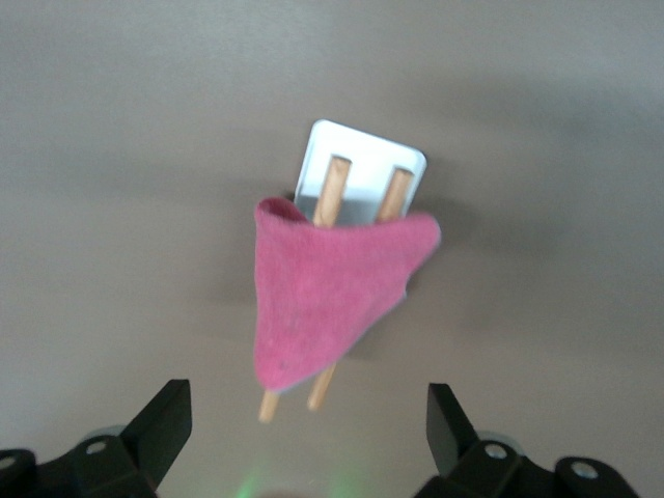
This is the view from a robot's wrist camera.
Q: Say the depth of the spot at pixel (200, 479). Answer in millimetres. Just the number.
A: 615
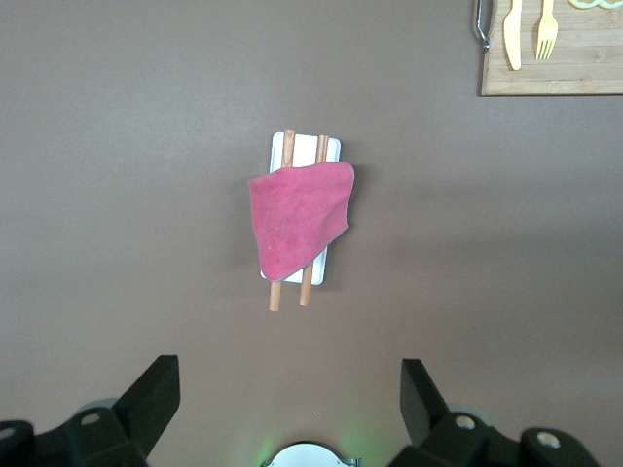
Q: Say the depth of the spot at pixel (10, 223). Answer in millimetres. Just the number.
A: 635
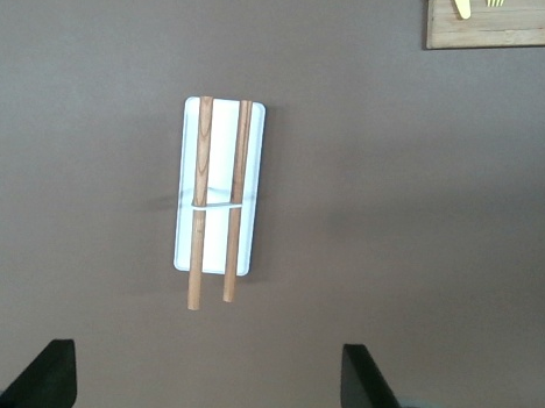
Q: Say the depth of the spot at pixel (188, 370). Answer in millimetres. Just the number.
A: 672
